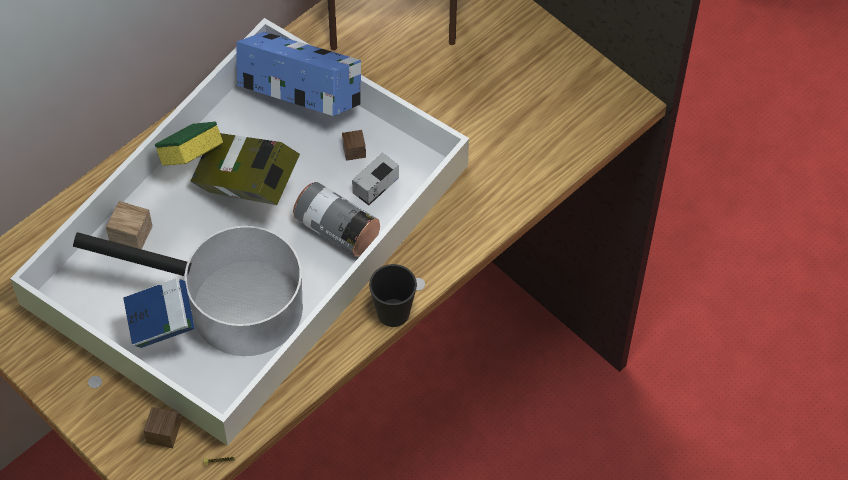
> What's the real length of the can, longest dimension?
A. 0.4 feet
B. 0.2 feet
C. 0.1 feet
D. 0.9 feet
A
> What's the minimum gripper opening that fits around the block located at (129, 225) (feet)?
0.2 feet
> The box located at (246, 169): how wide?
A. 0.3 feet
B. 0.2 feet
A
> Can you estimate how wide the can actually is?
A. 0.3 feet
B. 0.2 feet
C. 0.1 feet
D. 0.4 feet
B
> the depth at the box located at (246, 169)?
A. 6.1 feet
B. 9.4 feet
B
